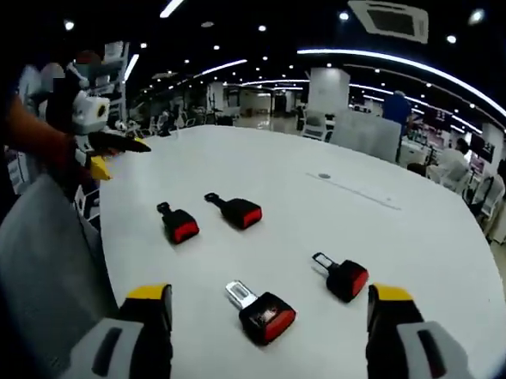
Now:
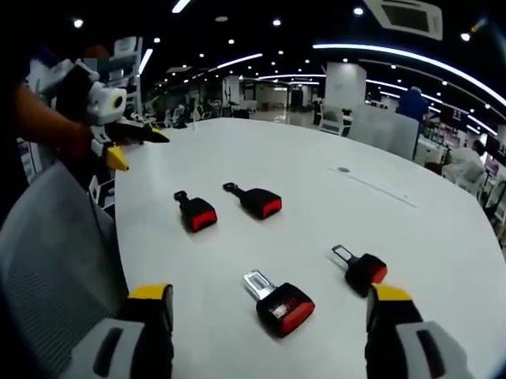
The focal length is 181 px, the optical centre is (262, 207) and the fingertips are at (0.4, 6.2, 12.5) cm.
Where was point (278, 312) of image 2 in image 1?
[260, 320]
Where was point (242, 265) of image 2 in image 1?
[224, 275]
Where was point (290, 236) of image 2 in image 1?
[271, 245]
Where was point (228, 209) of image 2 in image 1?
[209, 220]
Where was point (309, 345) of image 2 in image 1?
[293, 352]
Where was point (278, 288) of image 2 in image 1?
[259, 297]
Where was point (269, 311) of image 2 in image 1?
[250, 320]
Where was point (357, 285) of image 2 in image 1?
[339, 291]
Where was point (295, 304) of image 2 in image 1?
[277, 313]
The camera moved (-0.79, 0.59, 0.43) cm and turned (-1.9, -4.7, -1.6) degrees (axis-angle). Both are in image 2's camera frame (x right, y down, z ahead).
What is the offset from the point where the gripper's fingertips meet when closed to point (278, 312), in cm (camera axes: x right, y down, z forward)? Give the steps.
In image 1: (260, 320)
Lens distortion: too large to triangulate
Estimated depth ≈ 14.8 cm
Right of the camera ≈ 1.5 cm
Down from the camera ≈ 9.8 cm
From the fingertips = (right, down, depth) − fingertips = (1.5, 9.8, 14.8) − (0.4, 6.2, 12.5) = (1.1, 3.6, 2.3) cm
Would the fingertips close on that exact spot? no
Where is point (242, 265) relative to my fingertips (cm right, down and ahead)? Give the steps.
In image 1: (224, 275)
Lens distortion: small
Corrected for the turn = (224, 275) rotated by (1.9, 4.7, 1.6) degrees = (238, 266)
Disparity in x = 238 − 242 = -4 px, too small to triangulate
Estimated depth ≈ 23.1 cm
Right of the camera ≈ -2.6 cm
Down from the camera ≈ 7.7 cm
From the fingertips = (right, down, depth) − fingertips = (-2.6, 7.7, 23.1) − (0.4, 6.2, 12.5) = (-3.0, 1.5, 10.6) cm
Would the fingertips close on that exact spot? no
